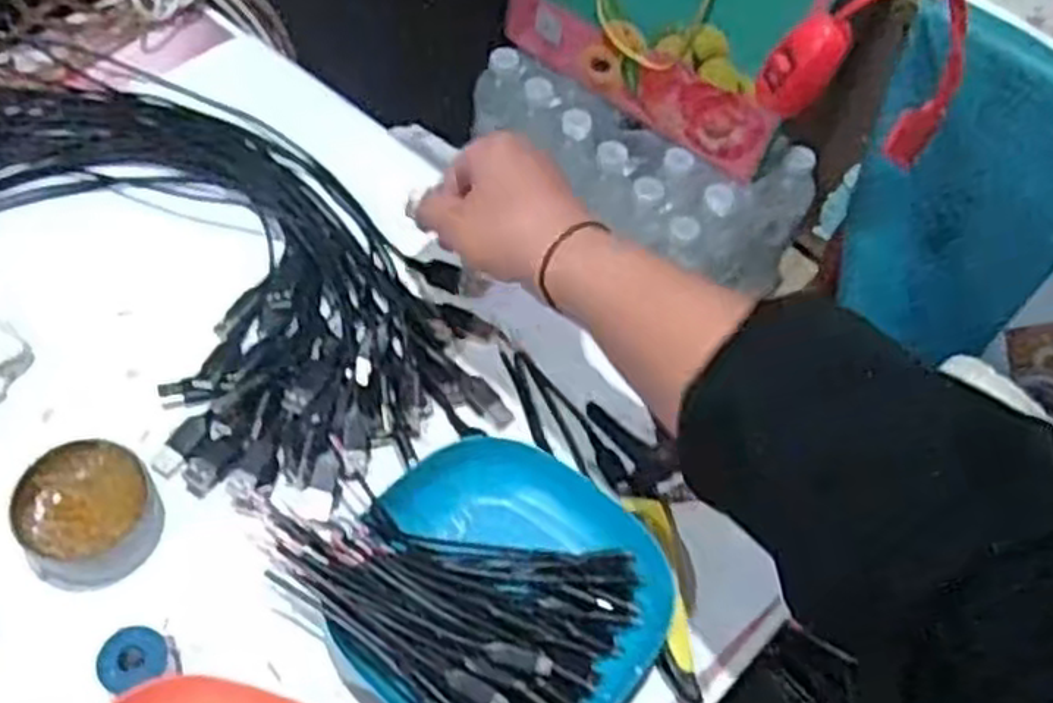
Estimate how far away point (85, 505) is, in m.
0.446
